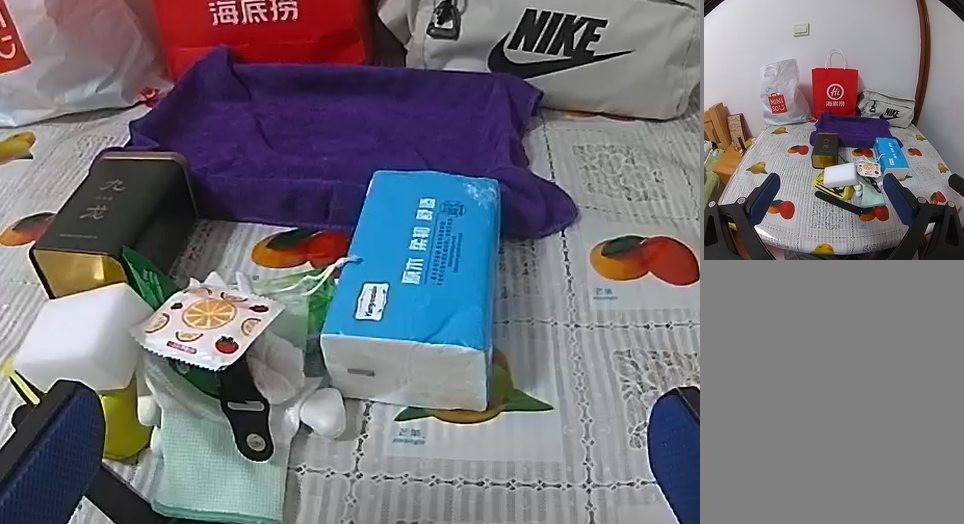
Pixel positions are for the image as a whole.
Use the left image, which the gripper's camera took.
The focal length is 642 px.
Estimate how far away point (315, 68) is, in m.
0.64
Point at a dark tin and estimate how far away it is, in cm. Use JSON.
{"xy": [119, 224], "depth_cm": 40.0}
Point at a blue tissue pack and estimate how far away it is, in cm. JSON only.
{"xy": [421, 285], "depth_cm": 34.7}
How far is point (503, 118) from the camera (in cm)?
54.7
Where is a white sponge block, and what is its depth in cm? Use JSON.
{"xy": [76, 332], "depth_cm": 30.3}
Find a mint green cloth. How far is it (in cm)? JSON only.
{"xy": [218, 469], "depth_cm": 30.0}
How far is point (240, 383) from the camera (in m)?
0.34
